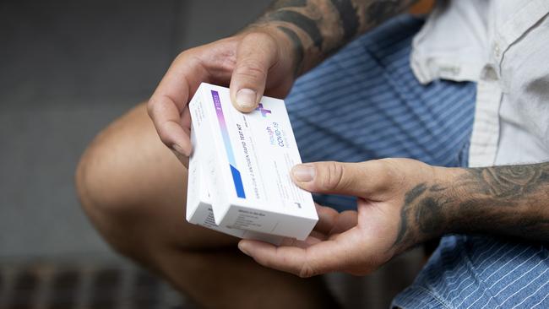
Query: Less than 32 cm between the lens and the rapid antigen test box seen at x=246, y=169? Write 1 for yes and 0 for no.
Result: 0
